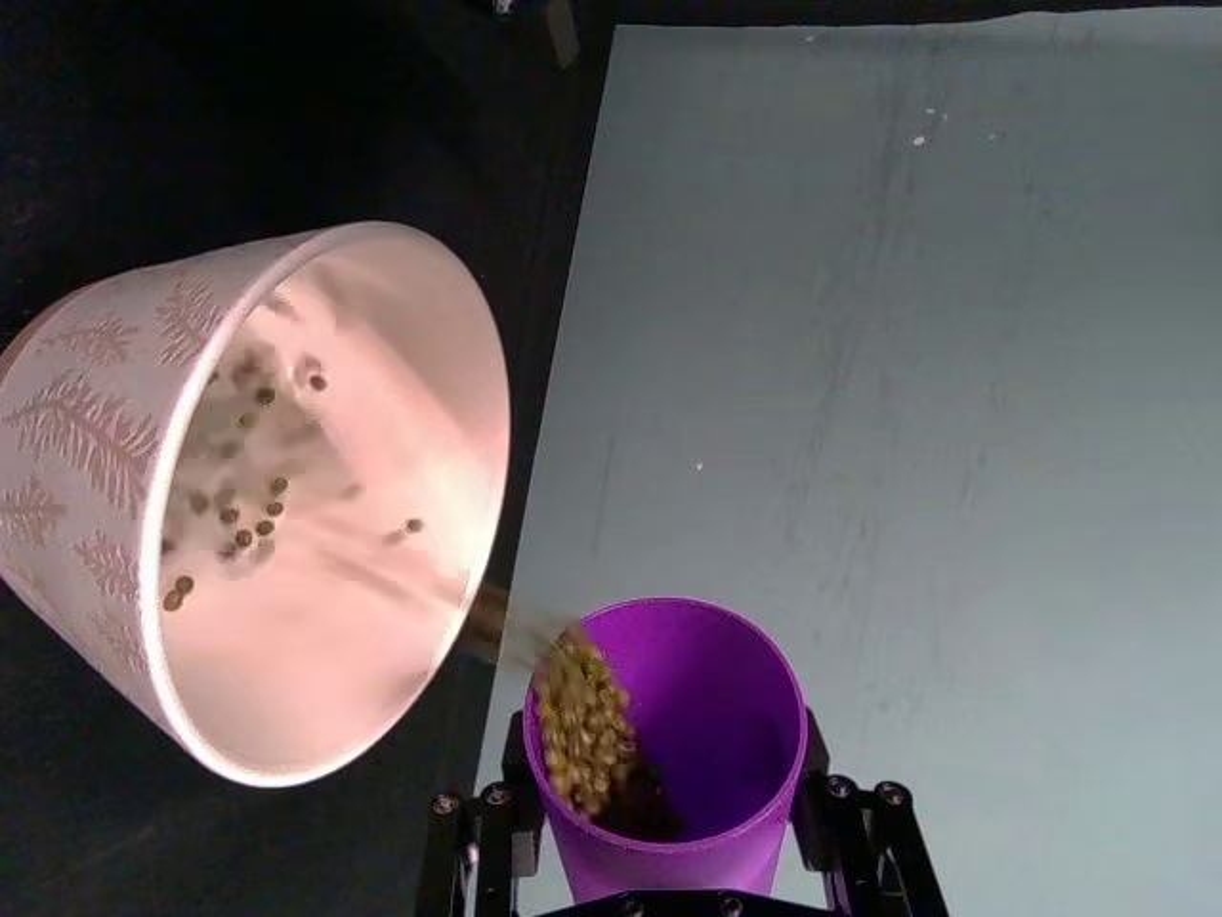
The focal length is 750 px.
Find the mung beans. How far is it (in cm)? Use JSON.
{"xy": [579, 723], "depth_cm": 15.3}
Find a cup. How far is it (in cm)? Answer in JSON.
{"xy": [705, 726], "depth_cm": 16.6}
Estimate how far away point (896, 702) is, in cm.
66.5
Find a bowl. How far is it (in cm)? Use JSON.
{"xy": [115, 478], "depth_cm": 12.4}
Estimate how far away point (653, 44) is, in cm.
72.6
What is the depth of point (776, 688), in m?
0.152
